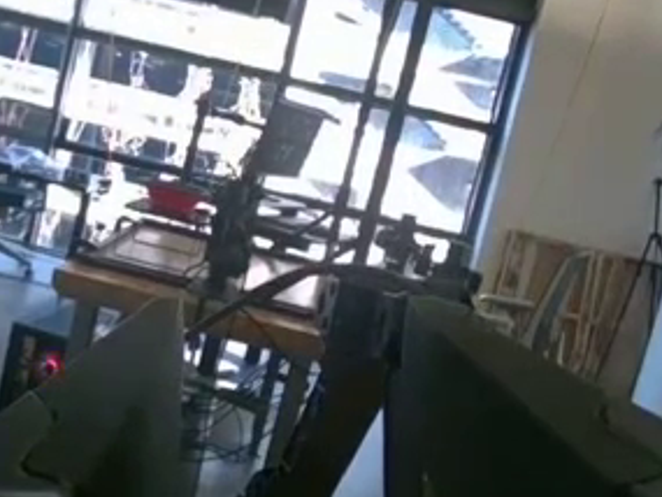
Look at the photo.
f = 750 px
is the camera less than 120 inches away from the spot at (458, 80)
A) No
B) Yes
A) No
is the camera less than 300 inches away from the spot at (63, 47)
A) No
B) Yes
B) Yes
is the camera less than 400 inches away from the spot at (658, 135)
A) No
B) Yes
B) Yes
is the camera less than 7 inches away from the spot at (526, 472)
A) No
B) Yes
B) Yes
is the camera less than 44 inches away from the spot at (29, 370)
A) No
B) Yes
A) No
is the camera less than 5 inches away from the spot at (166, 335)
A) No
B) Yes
B) Yes
